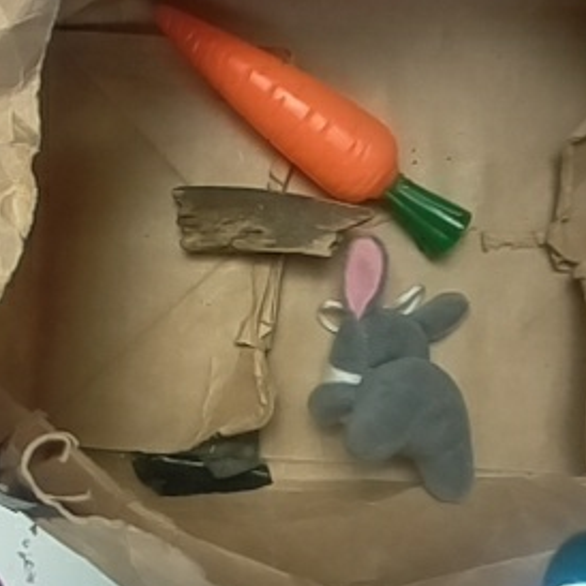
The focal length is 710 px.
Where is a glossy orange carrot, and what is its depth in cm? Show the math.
Pixel: (343, 148)
Edge pixels: (188, 14), (388, 187)
Size in the image = sqrt((388 - 188)^2 + (187 - 14)^2) = 264 px
True size: about 9.0 cm
Distance = focal length * true size / size in the image = 710 * 9.0 / 264 = 24.2 cm
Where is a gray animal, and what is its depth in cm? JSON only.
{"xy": [401, 405], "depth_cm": 21.2}
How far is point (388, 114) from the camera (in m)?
0.25
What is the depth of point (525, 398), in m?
0.26
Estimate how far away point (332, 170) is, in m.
0.23
